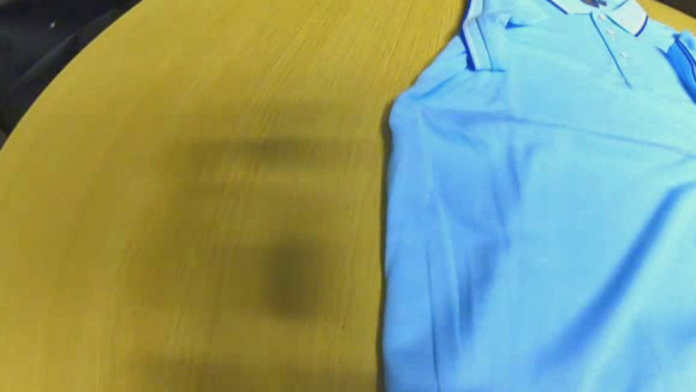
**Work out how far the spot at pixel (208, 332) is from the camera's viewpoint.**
About 16.6 cm

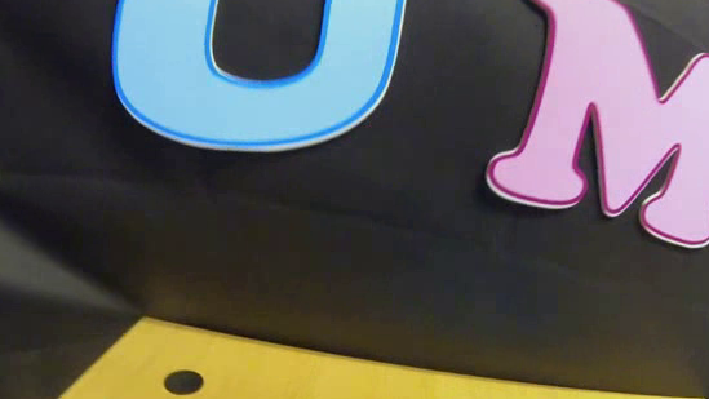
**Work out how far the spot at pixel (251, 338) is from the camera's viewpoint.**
About 58.8 cm

